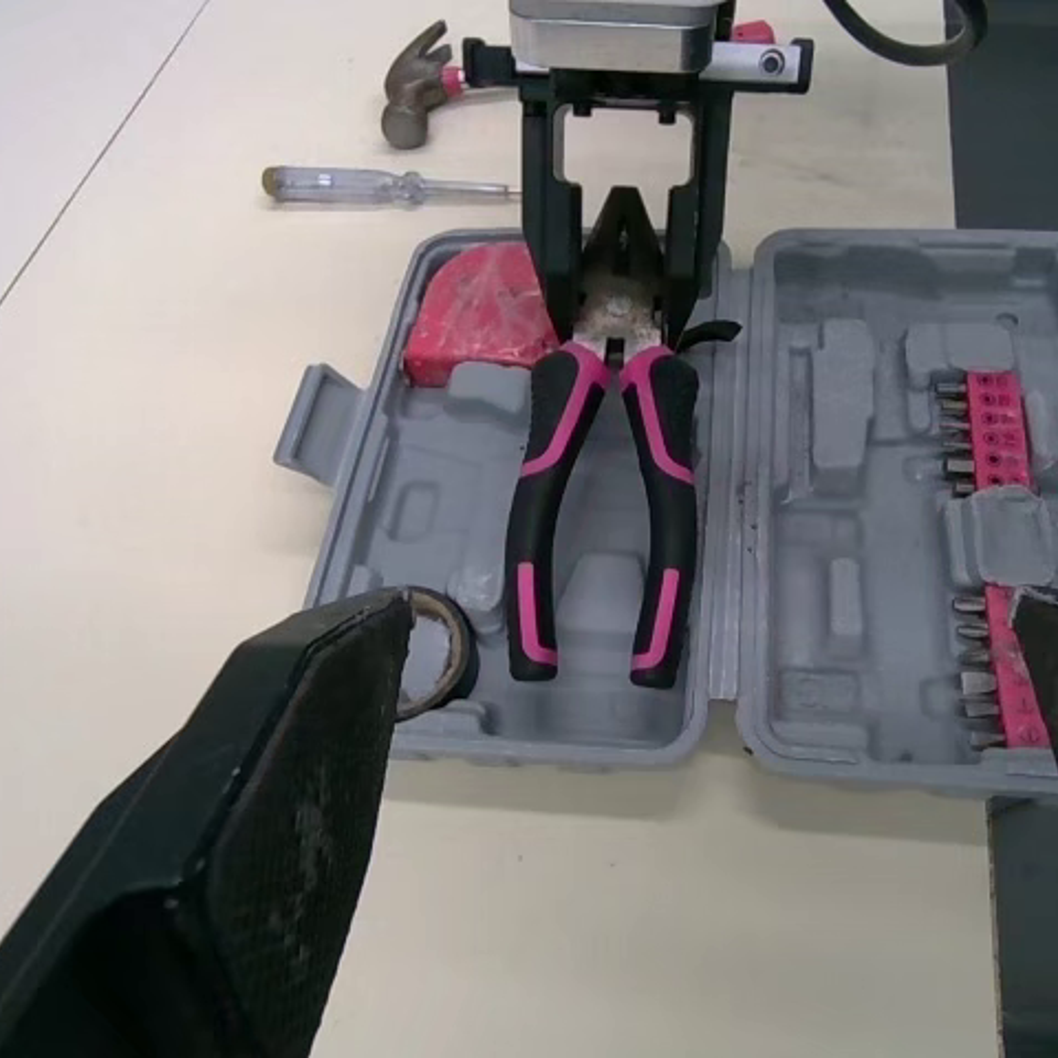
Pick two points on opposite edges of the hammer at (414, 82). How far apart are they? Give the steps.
Actual size ≈ 2.9 cm
Edges: (392, 67), (445, 103)
Size in pixels = sqrt((445 - 392)^2 + (103 - 67)^2) = 64 px
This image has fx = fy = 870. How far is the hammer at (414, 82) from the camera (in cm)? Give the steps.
Distance from the camera = focal length * actual size / size in pixels = 870 * 2.9 / 64 = 39.4 cm
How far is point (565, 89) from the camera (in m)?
0.228
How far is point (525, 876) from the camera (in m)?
0.226
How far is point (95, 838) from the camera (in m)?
0.058
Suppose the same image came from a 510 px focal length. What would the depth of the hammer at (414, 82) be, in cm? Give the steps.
Distance from the camera = focal length * actual size / size in pixels = 510 * 2.9 / 64 = 23.1 cm
